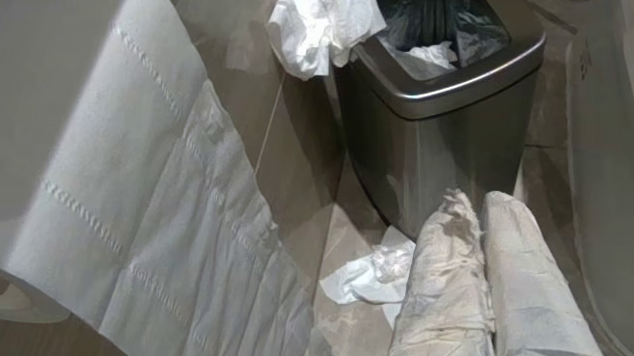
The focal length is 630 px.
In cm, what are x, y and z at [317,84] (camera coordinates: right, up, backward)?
(0.5, 10.6, -74.5)

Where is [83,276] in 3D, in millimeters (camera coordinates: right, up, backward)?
(-62, -27, -179)

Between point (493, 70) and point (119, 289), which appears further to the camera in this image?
point (493, 70)

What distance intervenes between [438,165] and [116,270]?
522 mm

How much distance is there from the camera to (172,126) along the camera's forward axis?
213 mm

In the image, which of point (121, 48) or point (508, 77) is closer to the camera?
point (121, 48)

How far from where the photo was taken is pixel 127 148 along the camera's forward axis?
19.4 cm

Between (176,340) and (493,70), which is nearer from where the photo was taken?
(176,340)

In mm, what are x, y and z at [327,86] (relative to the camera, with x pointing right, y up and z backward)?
(17, 108, -777)

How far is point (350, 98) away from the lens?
687 mm

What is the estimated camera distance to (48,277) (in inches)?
6.55

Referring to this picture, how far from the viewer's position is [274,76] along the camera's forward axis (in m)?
0.61

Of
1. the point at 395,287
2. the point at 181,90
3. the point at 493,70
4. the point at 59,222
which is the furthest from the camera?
the point at 395,287

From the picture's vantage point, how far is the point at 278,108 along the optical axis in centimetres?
62.7

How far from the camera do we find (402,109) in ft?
1.97

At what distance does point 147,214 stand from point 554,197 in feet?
2.41

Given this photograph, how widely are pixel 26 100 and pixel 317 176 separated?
620 mm

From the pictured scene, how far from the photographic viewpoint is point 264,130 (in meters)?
0.59

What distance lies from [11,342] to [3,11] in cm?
16.4

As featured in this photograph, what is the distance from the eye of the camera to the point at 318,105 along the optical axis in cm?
75.9

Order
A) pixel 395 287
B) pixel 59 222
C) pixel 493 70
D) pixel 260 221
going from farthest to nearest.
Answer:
pixel 395 287
pixel 493 70
pixel 260 221
pixel 59 222

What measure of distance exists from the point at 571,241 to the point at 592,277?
126mm

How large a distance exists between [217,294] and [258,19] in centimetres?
35.1
